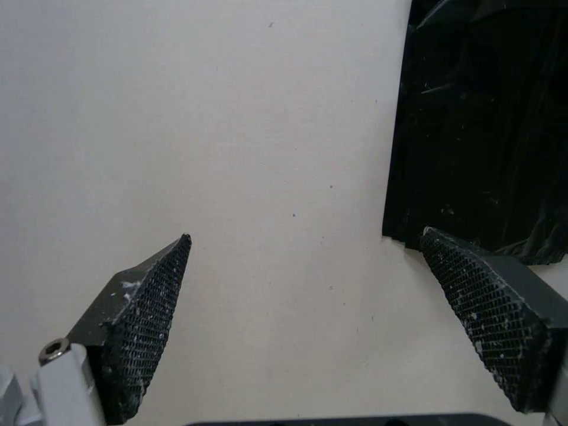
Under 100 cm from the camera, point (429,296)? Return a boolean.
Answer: True
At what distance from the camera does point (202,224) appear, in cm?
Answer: About 52.2 cm
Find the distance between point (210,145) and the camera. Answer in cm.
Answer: About 50.3 cm
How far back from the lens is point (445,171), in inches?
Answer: About 17.6 in
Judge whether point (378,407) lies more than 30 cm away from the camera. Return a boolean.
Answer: True
